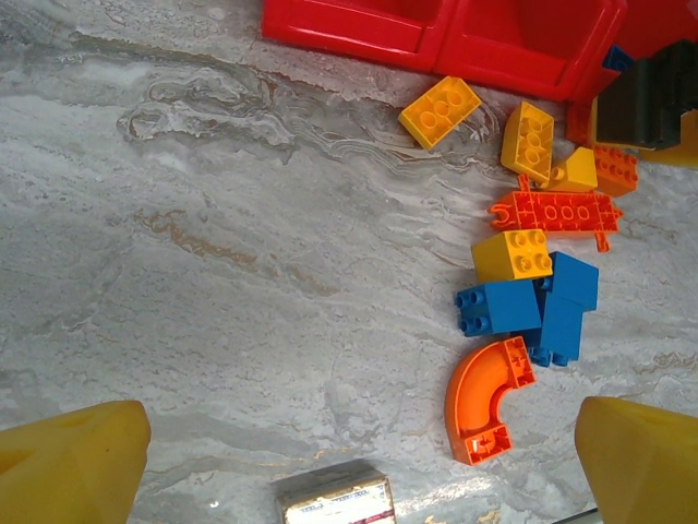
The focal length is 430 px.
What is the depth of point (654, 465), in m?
0.070
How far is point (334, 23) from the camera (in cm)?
27.2
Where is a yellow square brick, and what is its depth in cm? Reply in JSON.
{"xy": [527, 150], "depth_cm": 31.9}
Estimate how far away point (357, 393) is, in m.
0.257
